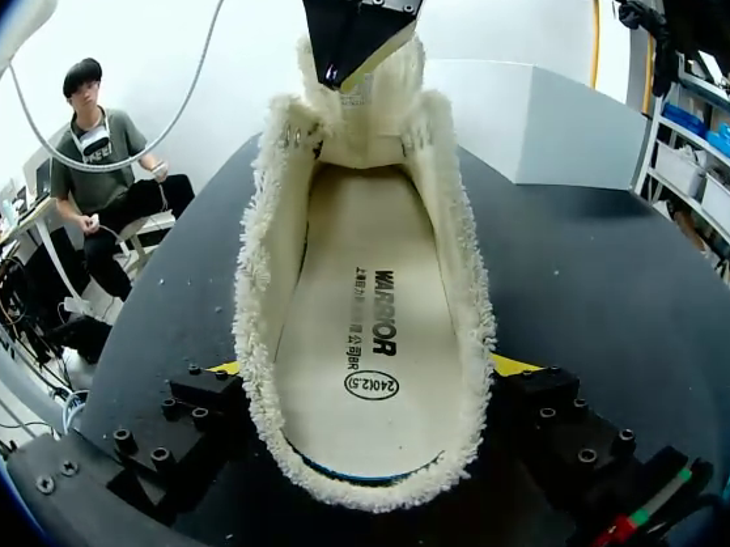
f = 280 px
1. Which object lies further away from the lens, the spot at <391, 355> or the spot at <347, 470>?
spot at <391, 355>
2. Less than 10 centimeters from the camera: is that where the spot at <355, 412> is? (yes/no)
Yes.
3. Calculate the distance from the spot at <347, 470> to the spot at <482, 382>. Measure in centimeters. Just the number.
4.7
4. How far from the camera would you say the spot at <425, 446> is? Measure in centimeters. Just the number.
6.9
